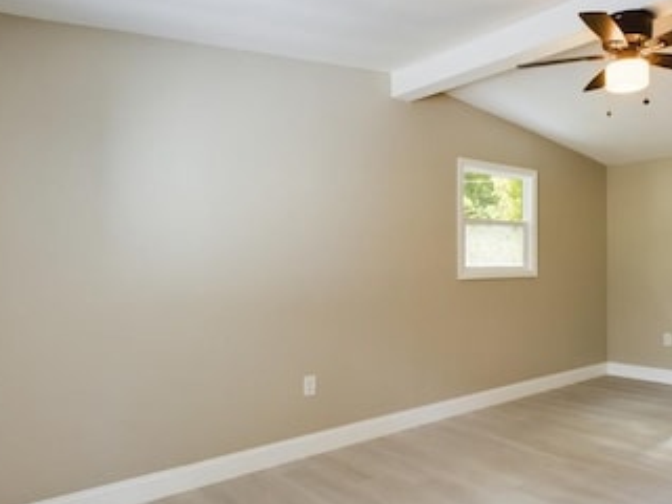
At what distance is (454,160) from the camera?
4.77 meters

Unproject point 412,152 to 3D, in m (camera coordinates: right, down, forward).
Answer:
(0.62, -0.77, 4.52)

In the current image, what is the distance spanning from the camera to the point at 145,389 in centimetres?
353

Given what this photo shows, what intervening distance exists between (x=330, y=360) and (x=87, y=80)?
2.19 metres

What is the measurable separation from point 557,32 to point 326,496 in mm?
2823

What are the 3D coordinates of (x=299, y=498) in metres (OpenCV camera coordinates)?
(-0.17, 1.35, 3.34)

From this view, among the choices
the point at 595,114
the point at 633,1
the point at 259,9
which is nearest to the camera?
the point at 633,1

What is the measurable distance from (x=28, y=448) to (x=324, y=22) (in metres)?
2.66

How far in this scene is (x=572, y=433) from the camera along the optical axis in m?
4.11

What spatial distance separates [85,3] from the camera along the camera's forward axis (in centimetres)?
314

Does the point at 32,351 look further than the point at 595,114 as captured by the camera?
No

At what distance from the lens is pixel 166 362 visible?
3584mm

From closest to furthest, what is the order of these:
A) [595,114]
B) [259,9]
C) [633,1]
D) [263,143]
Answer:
[633,1], [259,9], [263,143], [595,114]

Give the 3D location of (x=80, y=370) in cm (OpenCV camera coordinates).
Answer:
(-127, 61, 337)

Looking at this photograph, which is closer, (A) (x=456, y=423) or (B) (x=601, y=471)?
(B) (x=601, y=471)

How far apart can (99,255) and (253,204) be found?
2.96ft

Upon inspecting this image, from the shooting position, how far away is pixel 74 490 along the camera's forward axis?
333cm

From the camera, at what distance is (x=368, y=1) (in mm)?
3077

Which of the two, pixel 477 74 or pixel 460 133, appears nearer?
pixel 477 74

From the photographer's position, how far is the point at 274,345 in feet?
12.8

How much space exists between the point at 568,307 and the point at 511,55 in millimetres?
3119

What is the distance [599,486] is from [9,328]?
3187 millimetres

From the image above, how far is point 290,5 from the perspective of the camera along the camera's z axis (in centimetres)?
316
